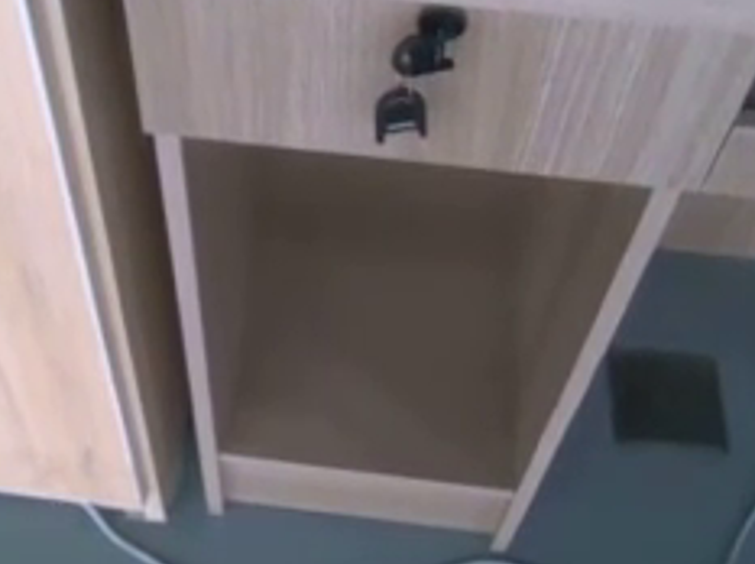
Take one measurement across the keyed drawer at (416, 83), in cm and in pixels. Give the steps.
Physical size ≈ 27.3 cm
Endpoints: (137, 58), (734, 112)
Size in pixels = sqrt((734 - 137)^2 + (112 - 58)^2) = 599 px
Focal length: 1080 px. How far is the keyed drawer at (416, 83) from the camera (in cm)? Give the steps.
Distance = focal length * physical size / size in pixels = 1080 * 27.3 / 599 = 49.2 cm
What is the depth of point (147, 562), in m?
0.97
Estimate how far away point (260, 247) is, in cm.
102.6
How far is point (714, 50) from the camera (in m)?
0.45
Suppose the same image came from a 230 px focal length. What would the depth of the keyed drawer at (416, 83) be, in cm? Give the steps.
Distance = focal length * physical size / size in pixels = 230 * 27.3 / 599 = 10.5 cm
